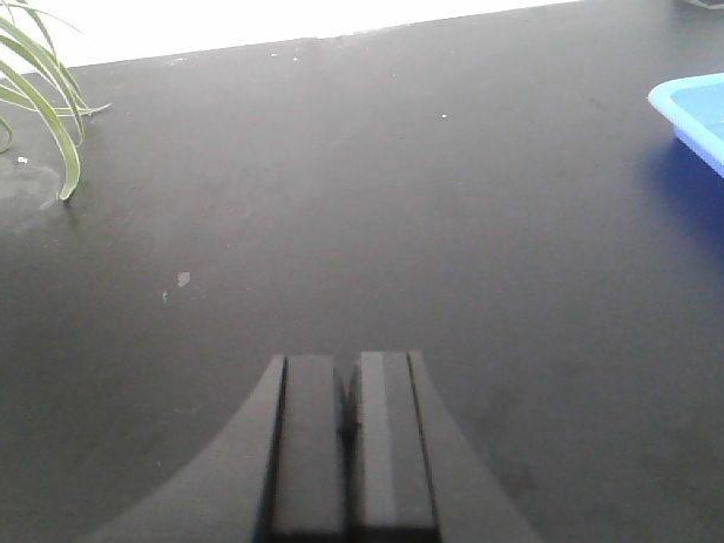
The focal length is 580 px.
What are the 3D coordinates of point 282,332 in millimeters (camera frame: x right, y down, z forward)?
(-45, 34, 325)

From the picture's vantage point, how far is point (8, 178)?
52.5 cm

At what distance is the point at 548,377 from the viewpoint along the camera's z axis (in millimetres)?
279

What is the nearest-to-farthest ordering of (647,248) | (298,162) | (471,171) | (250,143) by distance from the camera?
(647,248) < (471,171) < (298,162) < (250,143)

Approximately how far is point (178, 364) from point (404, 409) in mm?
246

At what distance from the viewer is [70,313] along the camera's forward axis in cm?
36.0

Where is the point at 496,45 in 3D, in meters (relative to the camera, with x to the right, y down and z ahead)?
(0.152, -0.255, 0.648)

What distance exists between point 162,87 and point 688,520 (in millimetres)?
645

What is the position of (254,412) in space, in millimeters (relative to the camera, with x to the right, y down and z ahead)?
(-17, 23, 95)

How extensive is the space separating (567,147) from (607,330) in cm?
19.9

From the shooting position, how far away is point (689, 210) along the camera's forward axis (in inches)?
14.42

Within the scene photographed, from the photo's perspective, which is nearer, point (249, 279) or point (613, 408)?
point (613, 408)

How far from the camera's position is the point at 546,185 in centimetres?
40.9

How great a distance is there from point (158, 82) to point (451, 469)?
700 millimetres

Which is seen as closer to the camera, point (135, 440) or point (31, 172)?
point (135, 440)

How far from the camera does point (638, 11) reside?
683 millimetres

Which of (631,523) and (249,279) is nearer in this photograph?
(631,523)

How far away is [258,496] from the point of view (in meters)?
0.07

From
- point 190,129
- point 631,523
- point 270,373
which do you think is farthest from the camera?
point 190,129

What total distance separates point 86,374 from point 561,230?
0.29 meters

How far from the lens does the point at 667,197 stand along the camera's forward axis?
1.244ft

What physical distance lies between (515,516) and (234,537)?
34mm

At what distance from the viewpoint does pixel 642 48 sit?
58.9cm
